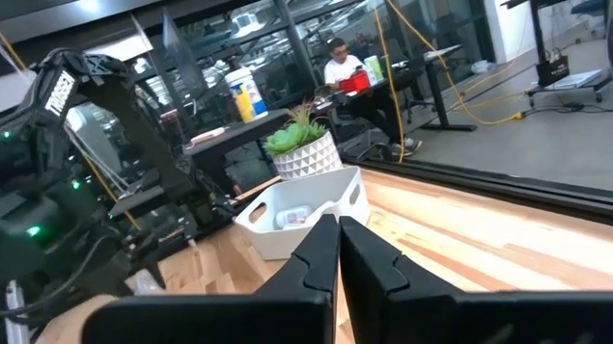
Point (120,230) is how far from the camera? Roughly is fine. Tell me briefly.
From the viewpoint of this photo, point (120,230) is 440 millimeters away.
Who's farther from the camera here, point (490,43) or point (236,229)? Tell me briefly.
When point (490,43) and point (236,229) are compared by camera distance, the farther is point (490,43).
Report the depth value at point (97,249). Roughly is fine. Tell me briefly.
Point (97,249) lies at roughly 396 millimeters from the camera.
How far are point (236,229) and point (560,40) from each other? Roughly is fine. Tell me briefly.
Point (236,229) and point (560,40) are 4782 millimeters apart.
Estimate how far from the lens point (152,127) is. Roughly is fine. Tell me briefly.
In this image, the depth of point (152,127) is roughly 636 millimeters.
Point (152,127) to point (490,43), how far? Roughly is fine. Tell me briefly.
Going straight from point (152,127) to point (490,43) covers 5114 millimeters.
